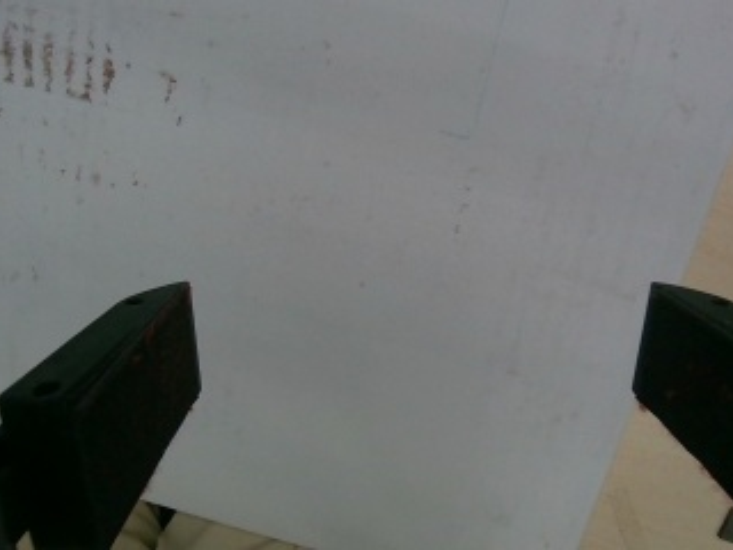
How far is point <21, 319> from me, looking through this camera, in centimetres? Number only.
29.1
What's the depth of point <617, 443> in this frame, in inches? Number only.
9.8
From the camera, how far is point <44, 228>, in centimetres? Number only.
28.0
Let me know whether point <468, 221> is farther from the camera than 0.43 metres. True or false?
false
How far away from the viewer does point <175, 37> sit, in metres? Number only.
0.255
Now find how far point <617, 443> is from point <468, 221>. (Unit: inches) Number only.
5.3
